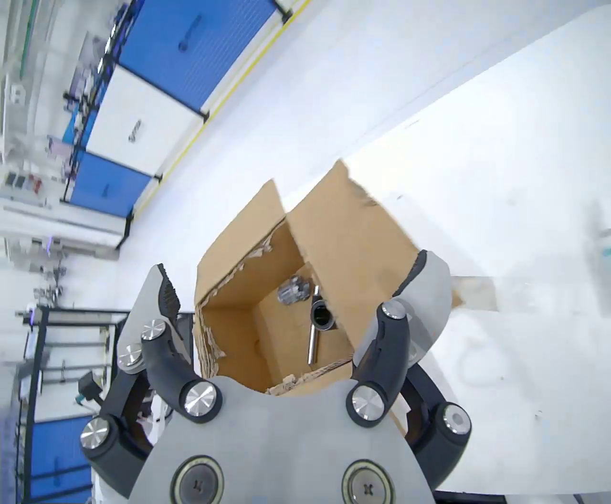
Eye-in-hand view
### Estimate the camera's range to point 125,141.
284.5 centimetres

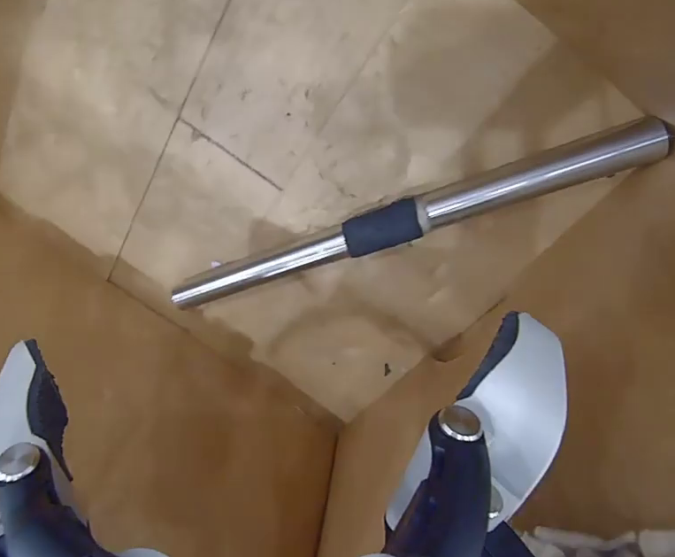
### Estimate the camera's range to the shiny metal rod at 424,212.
18.7 centimetres

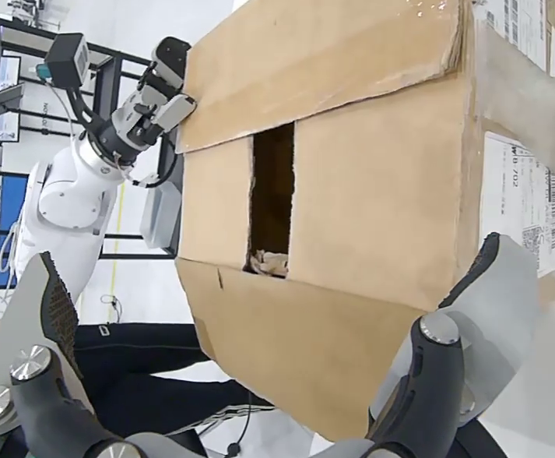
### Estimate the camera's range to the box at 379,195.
21.0 centimetres

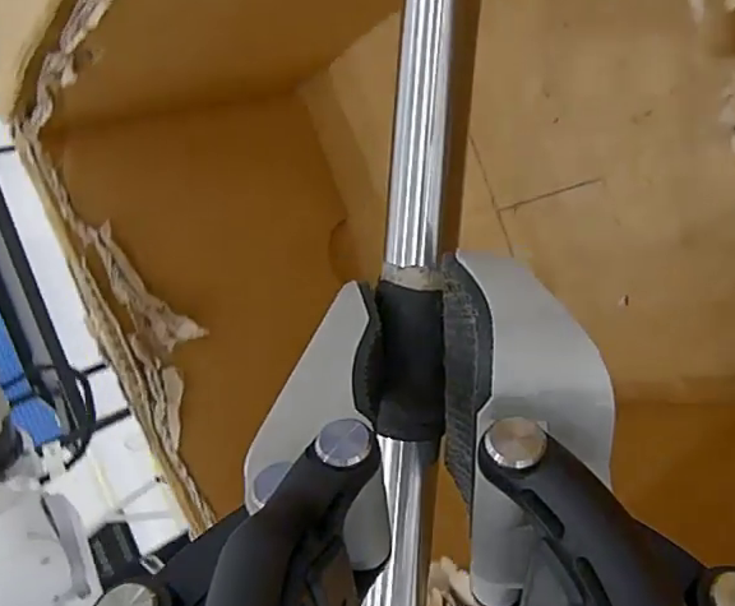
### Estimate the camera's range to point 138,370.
30.9 centimetres

